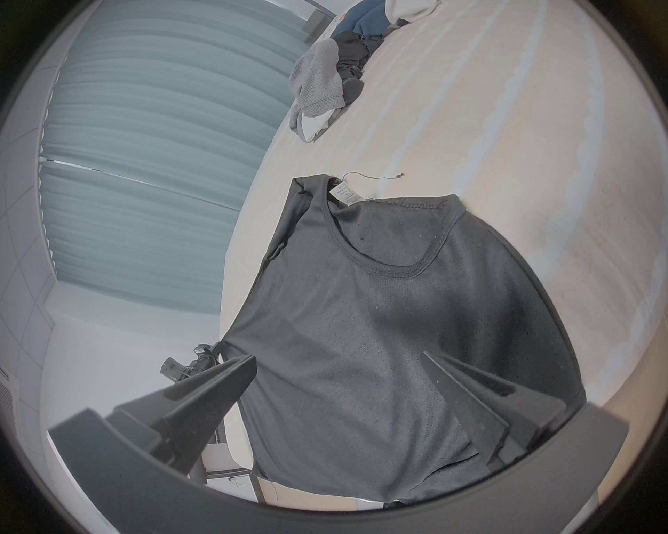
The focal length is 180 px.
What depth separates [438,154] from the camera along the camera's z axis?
12.7cm

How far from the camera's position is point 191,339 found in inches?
74.28

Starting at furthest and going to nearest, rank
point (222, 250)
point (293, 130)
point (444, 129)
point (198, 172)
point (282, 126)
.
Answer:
point (222, 250) → point (198, 172) → point (282, 126) → point (293, 130) → point (444, 129)

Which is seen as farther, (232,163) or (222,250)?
(222,250)

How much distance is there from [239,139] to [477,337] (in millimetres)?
1731

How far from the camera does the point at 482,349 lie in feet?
0.251

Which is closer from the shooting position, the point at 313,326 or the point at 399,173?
the point at 399,173

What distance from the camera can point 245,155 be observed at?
1268mm

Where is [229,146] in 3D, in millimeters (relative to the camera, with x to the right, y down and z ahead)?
(-837, -968, 1167)

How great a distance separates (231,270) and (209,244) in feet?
3.573

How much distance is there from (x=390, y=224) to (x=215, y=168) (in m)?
1.689

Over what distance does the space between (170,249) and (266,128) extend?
1.521 meters

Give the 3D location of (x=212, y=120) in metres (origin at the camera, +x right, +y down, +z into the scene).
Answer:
(-0.924, -1.110, 0.969)

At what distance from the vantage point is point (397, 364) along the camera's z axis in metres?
0.120

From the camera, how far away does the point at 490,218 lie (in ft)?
0.299

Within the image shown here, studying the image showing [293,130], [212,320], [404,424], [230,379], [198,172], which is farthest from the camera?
[212,320]

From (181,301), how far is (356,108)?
2757 millimetres

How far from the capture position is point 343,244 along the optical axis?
0.635 feet

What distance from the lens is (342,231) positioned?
204 millimetres

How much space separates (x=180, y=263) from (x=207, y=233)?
527 mm

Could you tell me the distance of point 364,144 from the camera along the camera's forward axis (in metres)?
0.211

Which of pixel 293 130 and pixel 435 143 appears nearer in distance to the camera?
pixel 435 143

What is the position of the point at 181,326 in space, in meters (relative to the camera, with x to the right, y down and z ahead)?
(-2.013, 0.793, 1.876)
